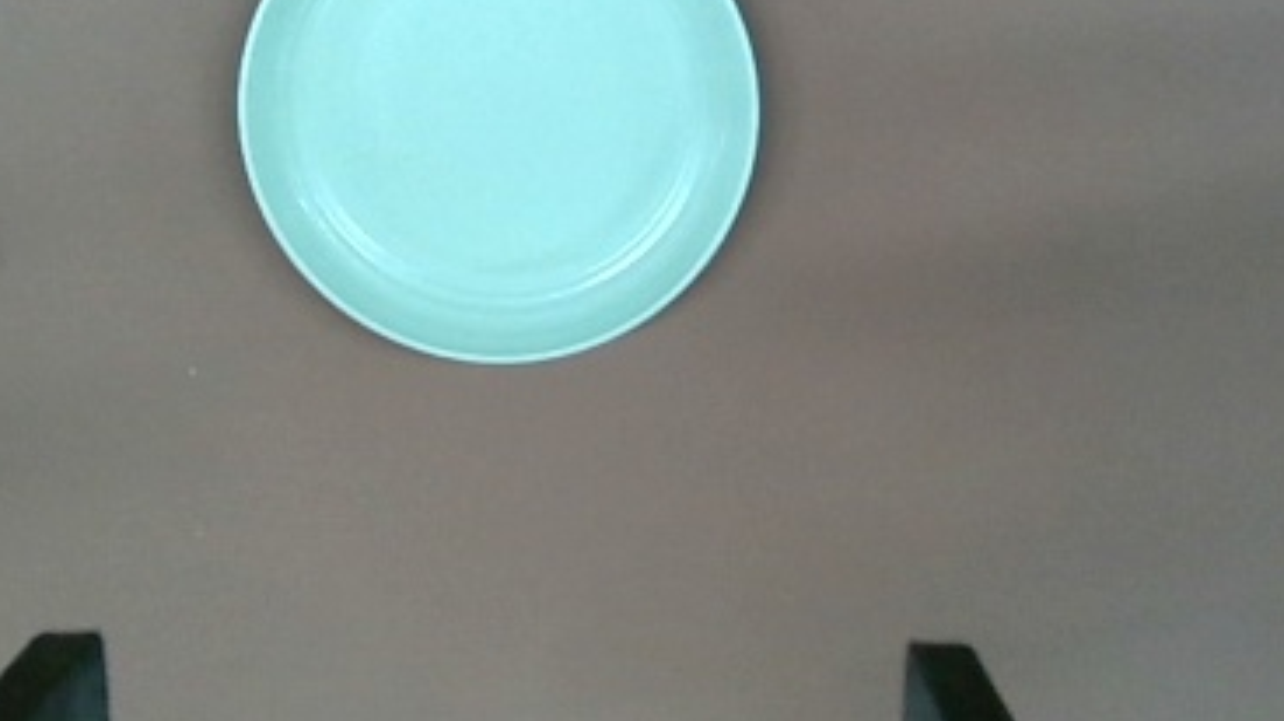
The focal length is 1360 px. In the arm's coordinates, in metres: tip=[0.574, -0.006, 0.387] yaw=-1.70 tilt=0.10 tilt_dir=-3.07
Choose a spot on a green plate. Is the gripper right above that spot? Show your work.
Green plate: pixel (495, 110)
Spot straight below the gripper: (550, 124)
Gap right in the image ~ -0.022 m
Gap up in the image ~ 0.005 m
Image right, in the arm's axes = (cos(yaw), sin(yaw)) = (cos(-1.70), sin(-1.70)) = (-0.129, -0.992)
Image up, in the arm's axes = (-sin(yaw), cos(yaw)) = (0.992, -0.129)
Move = gap right * image right + gap up * image up = -0.022 * (-0.129, -0.992) + 0.005 * (0.992, -0.129) = (0.008, 0.021) m
New position = tip + move = (0.574, -0.006) + (0.008, 0.021) = (0.582, 0.015) m
Length of the move = sqrt(0.008**2 + 0.021**2) = 0.022 m
Lined up (within 0.02 m)? 0.022 >= 0.02, so no
